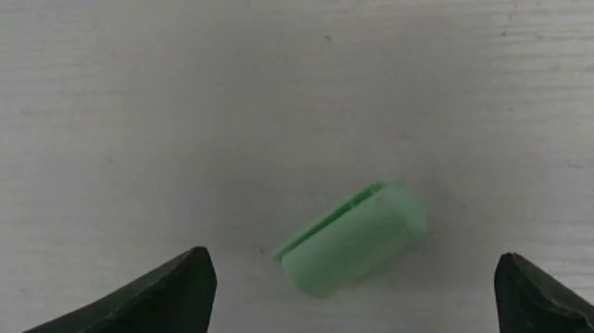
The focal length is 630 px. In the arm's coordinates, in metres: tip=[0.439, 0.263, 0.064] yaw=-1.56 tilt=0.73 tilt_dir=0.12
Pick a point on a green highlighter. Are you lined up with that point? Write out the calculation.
Green highlighter: pixel (382, 221)
Where the gripper would land, going straight down: (366, 245)
Error right in the image: about 0.005 m
Error up in the image: about 0.007 m
Image right, in the arm's axes = (cos(yaw), sin(yaw)) = (cos(-1.56), sin(-1.56)) = (0.011, -1.000)
Image up, in the arm's axes = (-sin(yaw), cos(yaw)) = (1.000, 0.011)
Move = error right * image right + error up * image up = 0.005 * (0.011, -1.000) + 0.007 * (1.000, 0.011) = (0.007, -0.005) m
Target = tip + move = (0.439, 0.263) + (0.007, -0.005) = (0.446, 0.258) m
Length of the move = sqrt(0.007^2 + (-0.005)^2) = 0.009 m
Lined up (within 0.02 m)? 0.009 < 0.02, so yes
